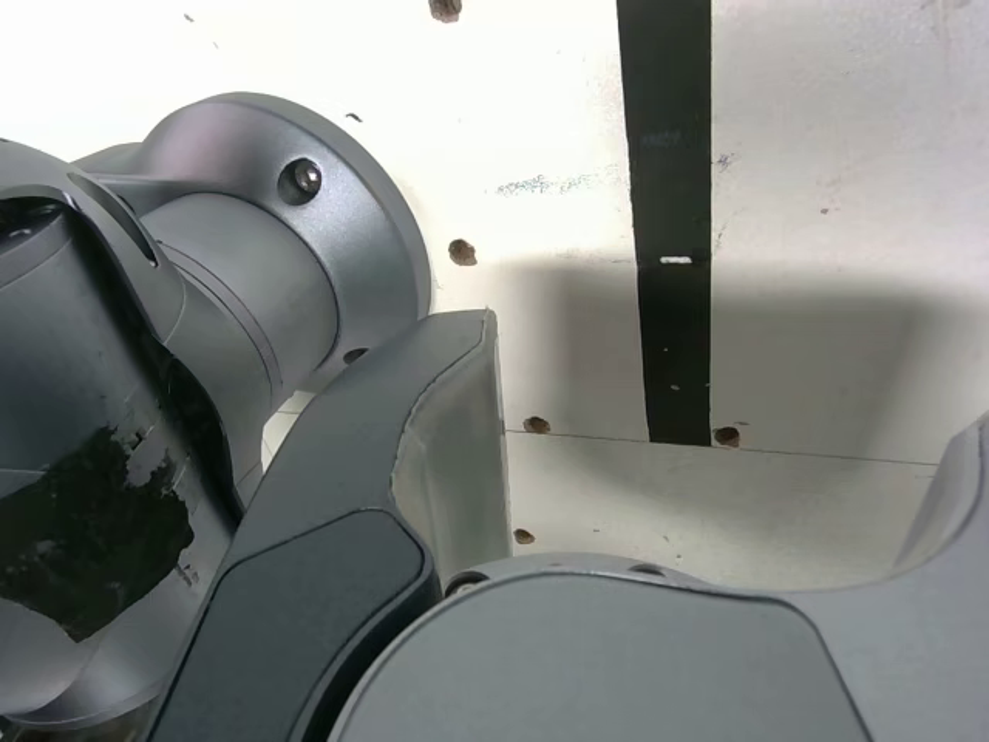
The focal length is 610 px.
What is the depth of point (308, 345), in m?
0.175
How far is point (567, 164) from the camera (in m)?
0.159
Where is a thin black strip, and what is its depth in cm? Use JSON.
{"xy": [665, 34], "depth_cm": 13.4}
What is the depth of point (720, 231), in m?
0.156
